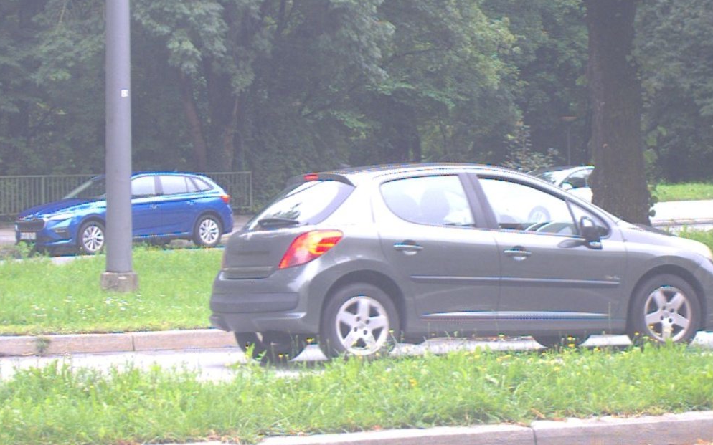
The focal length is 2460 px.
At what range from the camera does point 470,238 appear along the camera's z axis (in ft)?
58.1

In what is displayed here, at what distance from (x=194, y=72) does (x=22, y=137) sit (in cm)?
556

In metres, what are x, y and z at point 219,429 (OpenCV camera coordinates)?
(-0.63, 0.94, 11.26)

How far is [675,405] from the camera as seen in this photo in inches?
482

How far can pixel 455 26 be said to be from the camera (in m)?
58.5

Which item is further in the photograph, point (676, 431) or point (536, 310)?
point (536, 310)

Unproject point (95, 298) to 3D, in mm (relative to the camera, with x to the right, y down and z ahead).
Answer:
(-2305, 666, 21696)

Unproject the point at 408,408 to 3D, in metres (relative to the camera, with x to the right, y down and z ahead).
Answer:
(0.25, 0.88, 11.74)

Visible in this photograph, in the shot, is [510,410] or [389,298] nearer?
[510,410]

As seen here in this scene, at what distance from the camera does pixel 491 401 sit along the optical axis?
1183 centimetres

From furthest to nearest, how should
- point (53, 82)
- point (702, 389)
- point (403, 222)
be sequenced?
point (53, 82)
point (403, 222)
point (702, 389)

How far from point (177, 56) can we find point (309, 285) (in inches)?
1580

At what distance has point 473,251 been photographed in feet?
57.9

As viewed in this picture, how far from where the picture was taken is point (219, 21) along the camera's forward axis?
49371 mm

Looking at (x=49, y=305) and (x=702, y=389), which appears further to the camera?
(x=49, y=305)

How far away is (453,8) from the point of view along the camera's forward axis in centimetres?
5690

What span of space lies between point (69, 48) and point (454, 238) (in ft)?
112

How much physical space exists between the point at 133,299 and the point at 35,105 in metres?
31.3

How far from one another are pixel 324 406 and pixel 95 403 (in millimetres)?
1081

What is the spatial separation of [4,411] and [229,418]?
3.42 ft

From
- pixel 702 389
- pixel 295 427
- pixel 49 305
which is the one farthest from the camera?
pixel 49 305

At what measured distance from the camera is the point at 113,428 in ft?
36.4

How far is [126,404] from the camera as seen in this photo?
11.8 m
